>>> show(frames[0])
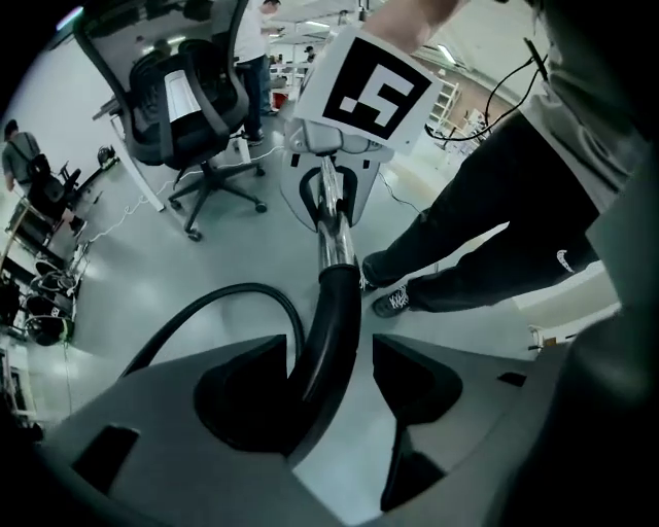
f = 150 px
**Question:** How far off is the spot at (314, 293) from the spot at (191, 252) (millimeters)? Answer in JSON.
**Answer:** {"answer_mm": 684}

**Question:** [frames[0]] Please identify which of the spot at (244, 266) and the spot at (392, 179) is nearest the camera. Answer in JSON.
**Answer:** {"answer": "spot at (244, 266)"}

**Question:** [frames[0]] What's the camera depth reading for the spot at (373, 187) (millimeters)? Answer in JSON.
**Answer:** {"answer_mm": 1085}

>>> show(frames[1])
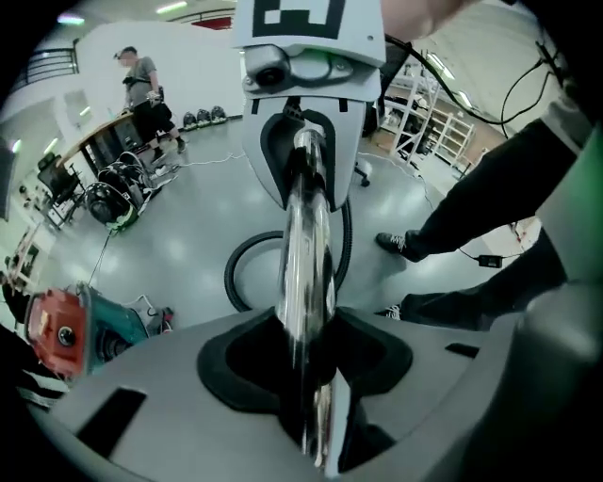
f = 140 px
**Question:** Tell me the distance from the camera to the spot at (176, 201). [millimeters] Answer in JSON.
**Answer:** {"answer_mm": 835}

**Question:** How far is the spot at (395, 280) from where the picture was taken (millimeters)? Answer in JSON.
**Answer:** {"answer_mm": 608}

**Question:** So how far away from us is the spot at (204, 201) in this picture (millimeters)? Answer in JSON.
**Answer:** {"answer_mm": 842}

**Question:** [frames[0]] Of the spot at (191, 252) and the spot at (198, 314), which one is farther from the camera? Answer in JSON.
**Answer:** {"answer": "spot at (191, 252)"}

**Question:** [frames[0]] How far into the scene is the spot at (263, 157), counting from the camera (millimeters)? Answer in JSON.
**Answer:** {"answer_mm": 1103}

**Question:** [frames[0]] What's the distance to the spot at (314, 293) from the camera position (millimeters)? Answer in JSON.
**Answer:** {"answer_mm": 664}

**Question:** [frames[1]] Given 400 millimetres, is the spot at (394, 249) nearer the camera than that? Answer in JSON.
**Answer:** {"answer": false}

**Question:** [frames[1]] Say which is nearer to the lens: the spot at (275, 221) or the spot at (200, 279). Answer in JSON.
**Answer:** {"answer": "spot at (200, 279)"}

